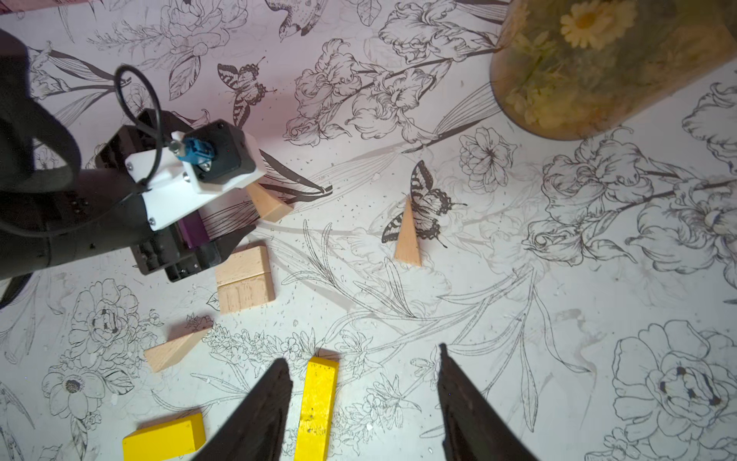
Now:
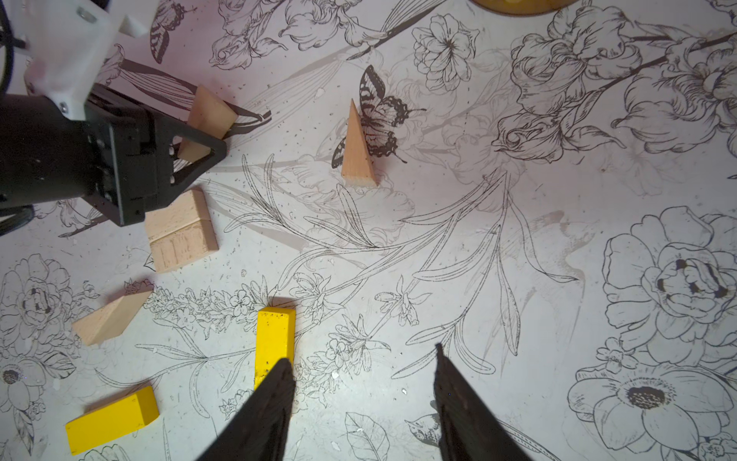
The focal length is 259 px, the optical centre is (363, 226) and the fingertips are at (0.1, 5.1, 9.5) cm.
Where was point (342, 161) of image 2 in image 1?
[394, 240]
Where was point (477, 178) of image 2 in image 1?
[507, 270]
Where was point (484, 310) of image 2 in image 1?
[507, 387]
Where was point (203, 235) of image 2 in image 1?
[265, 287]
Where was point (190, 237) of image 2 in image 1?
[254, 287]
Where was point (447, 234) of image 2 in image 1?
[478, 315]
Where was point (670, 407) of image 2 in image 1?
out of view
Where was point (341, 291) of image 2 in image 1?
[381, 352]
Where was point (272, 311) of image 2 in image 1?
[320, 363]
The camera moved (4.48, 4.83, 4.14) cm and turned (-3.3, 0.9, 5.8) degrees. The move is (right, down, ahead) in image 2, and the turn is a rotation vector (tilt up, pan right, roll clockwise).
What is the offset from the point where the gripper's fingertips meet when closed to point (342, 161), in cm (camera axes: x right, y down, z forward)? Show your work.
Same point in image 1: (394, 240)
Lens distortion: small, but non-square pixels can throw off triangulation
Depth by eye ~ 23.6 cm
Right of the camera ~ -1.9 cm
Down from the camera ~ -5.5 cm
From the fingertips = (right, down, depth) - fingertips = (-1.9, -5.5, 23.6) - (0.1, 5.1, 9.5) = (-2.0, -10.6, 14.1) cm
Between the fingers? no
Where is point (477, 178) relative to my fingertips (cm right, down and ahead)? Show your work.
Same point in image 1: (507, 270)
Lens distortion: small, but non-square pixels can throw off triangulation
Depth by eye ~ 21.5 cm
Right of the camera ~ 9.5 cm
Down from the camera ~ -3.7 cm
From the fingertips = (right, down, depth) - fingertips = (9.5, -3.7, 21.5) - (0.1, 5.1, 9.5) = (9.4, -8.8, 12.0) cm
Between the fingers? no
